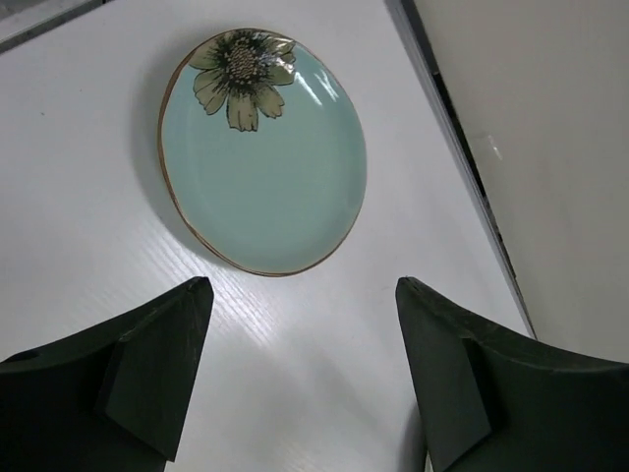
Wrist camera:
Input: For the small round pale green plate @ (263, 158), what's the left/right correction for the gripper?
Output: Left: 0.037 m.
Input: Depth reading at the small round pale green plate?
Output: 0.316 m.
